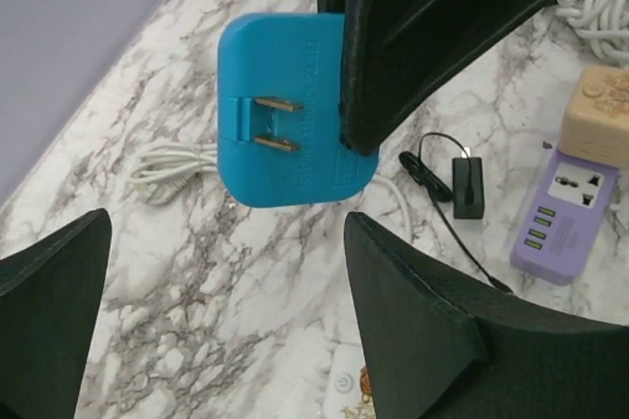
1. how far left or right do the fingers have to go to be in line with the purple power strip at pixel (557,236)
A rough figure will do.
right by 258 millimeters
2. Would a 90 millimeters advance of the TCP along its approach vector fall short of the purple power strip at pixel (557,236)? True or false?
true
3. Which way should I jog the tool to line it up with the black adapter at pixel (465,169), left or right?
right
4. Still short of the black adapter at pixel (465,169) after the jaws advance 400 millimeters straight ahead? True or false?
false
